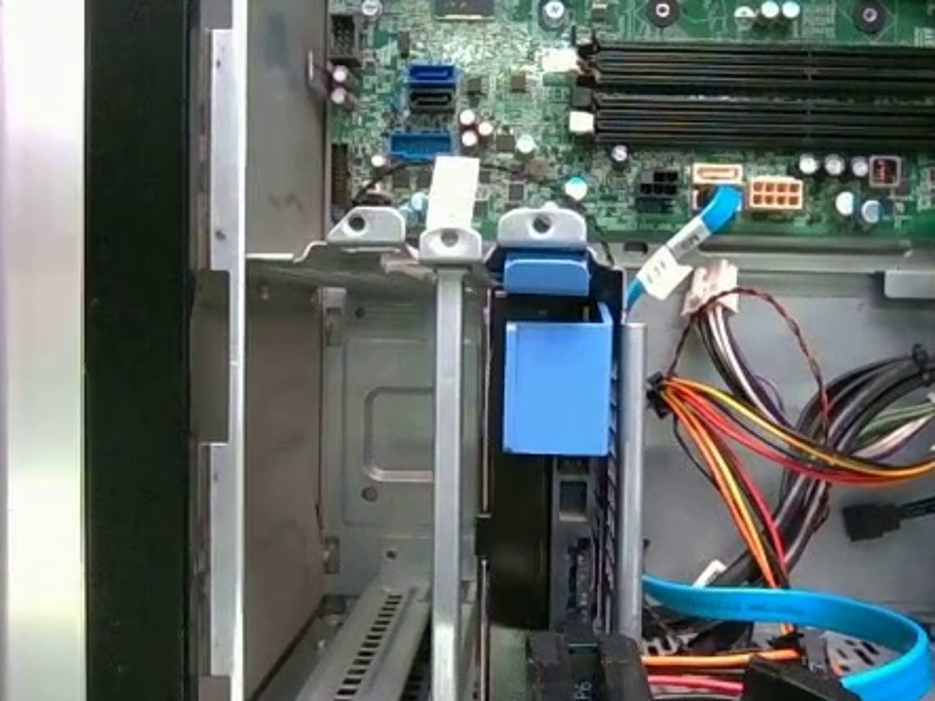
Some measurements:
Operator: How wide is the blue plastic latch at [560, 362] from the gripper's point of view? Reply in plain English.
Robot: 21 mm
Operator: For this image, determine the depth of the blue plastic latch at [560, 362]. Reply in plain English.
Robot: The blue plastic latch at [560, 362] sits about 164 mm away.
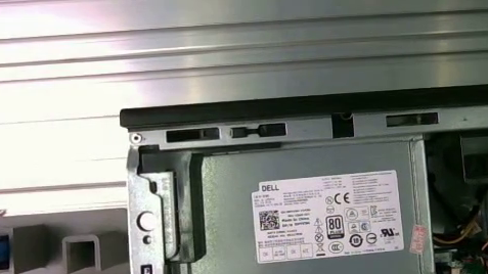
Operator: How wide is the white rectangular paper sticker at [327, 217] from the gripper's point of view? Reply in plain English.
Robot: 42 mm
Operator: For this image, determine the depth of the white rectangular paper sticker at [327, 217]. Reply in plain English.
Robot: The white rectangular paper sticker at [327, 217] sits about 213 mm away.
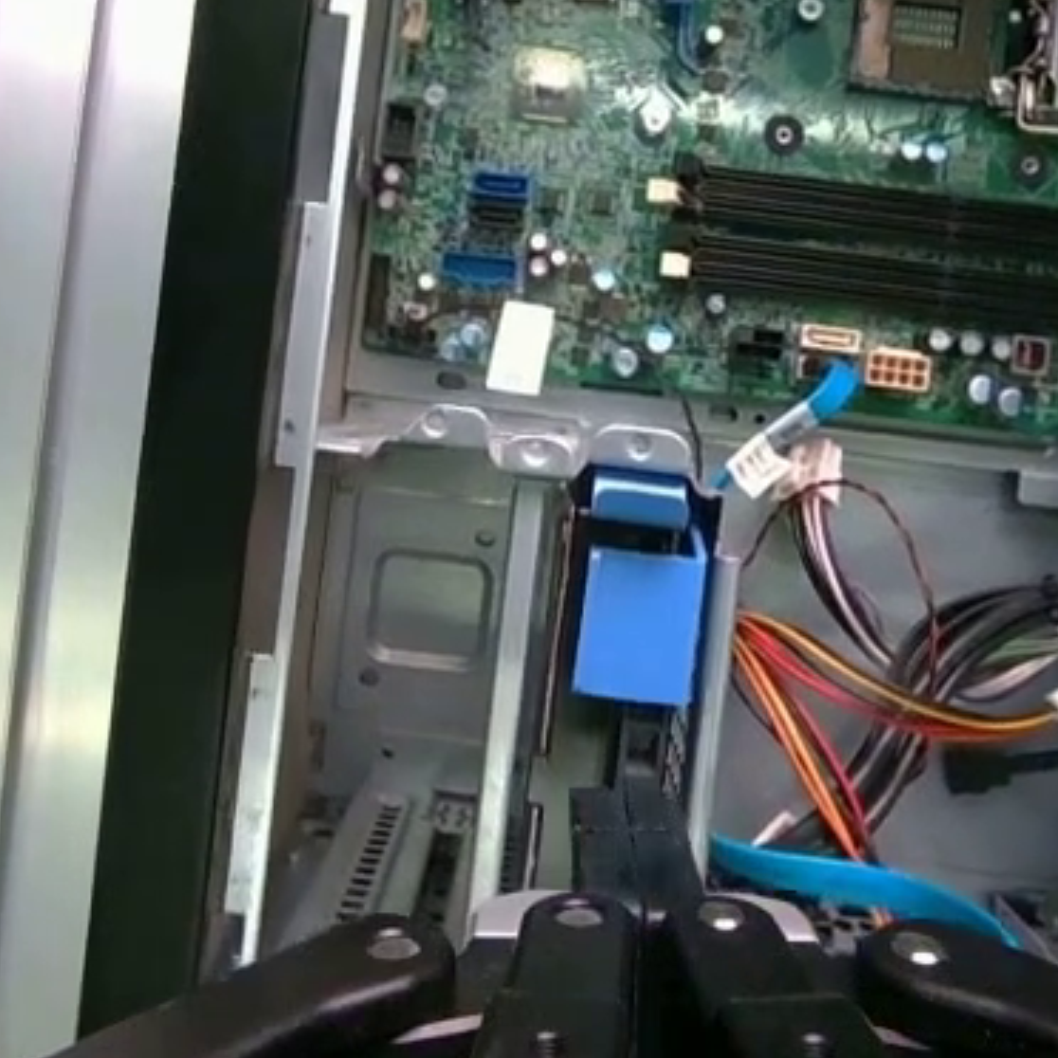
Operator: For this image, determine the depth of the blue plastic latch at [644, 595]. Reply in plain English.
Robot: The blue plastic latch at [644, 595] sits about 198 mm away.
